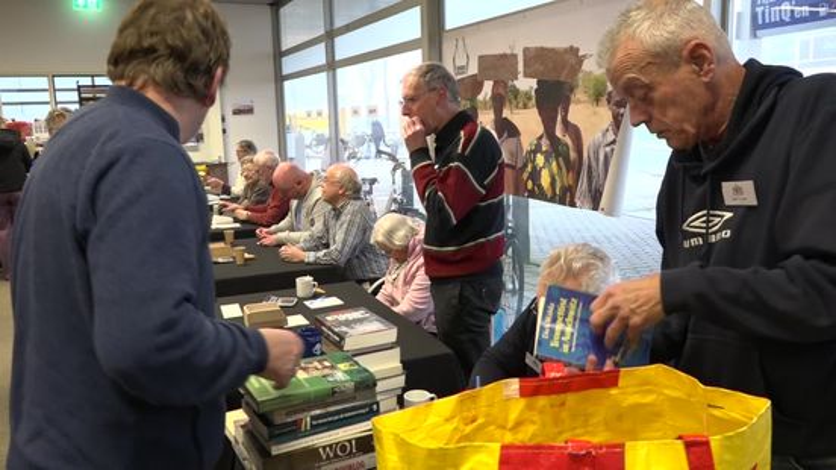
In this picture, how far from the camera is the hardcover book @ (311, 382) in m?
roughly 2.29 m
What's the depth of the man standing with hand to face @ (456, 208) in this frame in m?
roughly 3.26 m
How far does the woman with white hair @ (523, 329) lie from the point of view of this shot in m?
roughly 2.71 m
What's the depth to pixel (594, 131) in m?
roughly 3.70 m
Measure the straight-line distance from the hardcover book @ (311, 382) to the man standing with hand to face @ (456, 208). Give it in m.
roughly 1.13 m
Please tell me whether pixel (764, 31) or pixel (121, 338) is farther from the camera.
pixel (764, 31)
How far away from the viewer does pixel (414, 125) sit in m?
roughly 3.39 m
